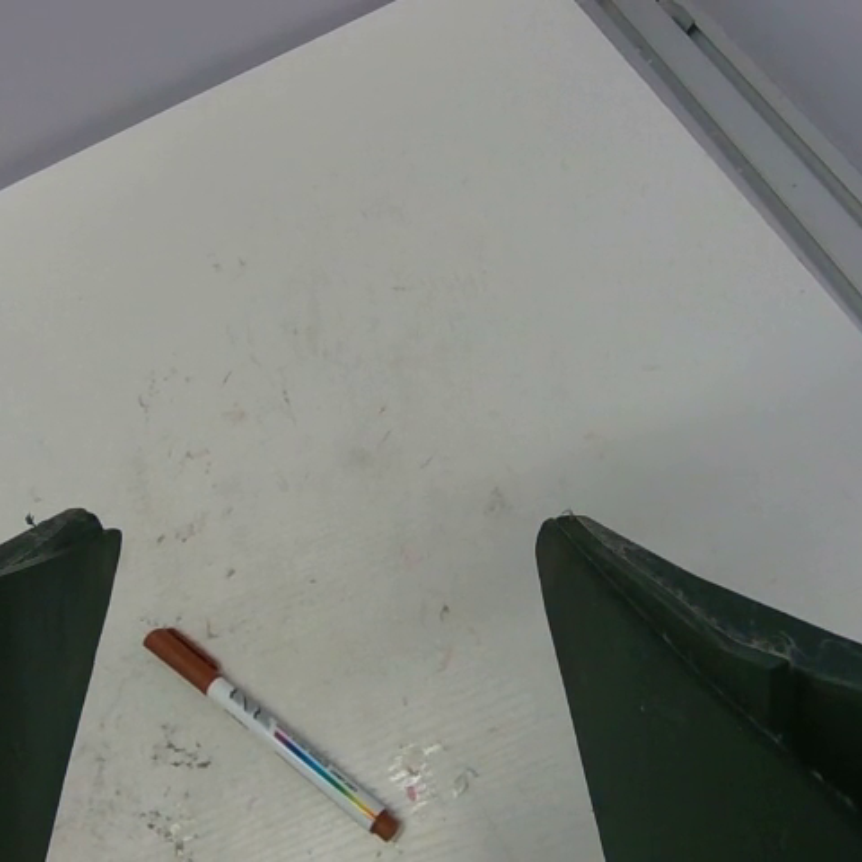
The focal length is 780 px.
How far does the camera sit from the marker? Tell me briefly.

Roughly 36.6 cm from the viewpoint.

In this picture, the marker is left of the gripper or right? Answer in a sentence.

For the marker, it's left.

